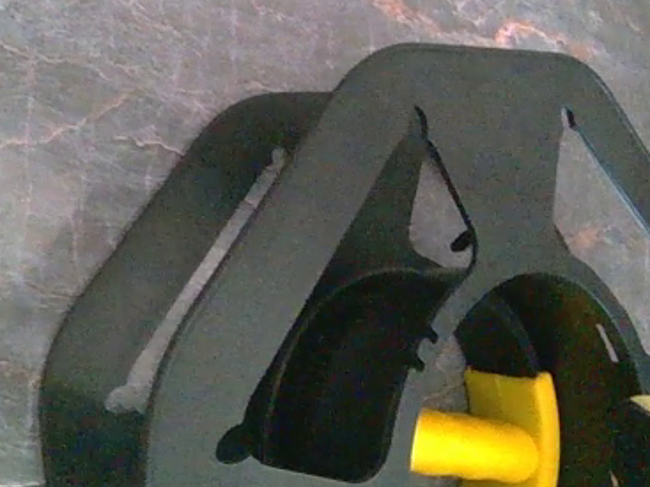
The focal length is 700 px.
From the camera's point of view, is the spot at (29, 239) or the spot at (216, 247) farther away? The spot at (216, 247)
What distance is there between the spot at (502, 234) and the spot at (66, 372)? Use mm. 134 mm
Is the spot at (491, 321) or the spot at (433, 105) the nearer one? The spot at (433, 105)
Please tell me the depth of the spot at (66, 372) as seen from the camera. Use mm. 198 mm
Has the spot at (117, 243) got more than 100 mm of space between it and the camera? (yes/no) Yes
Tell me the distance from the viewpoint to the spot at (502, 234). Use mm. 215 mm
